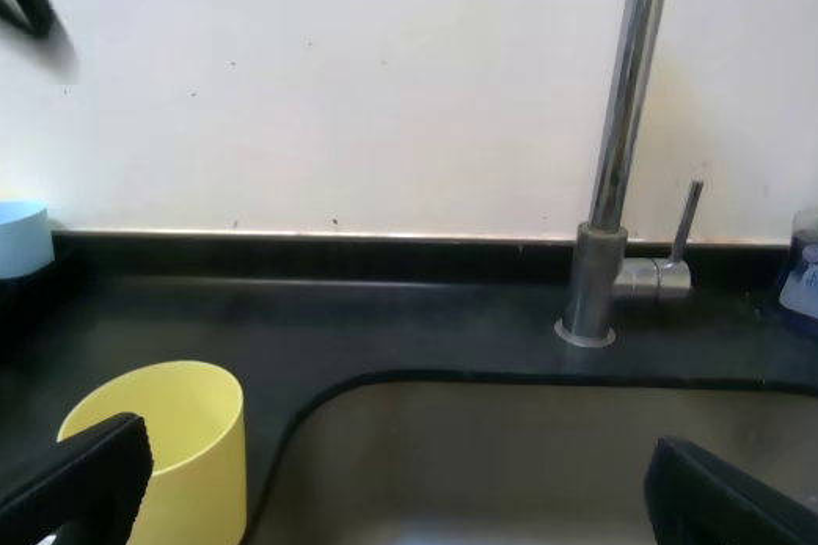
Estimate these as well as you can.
the steel sink basin seen at <429, 465> left/right of gripper:
right
fingertips to the yellow cup seen at <182, 393> (metres):
0.199
side offset the faucet seen at <611, 277> (metres):
right: 0.160
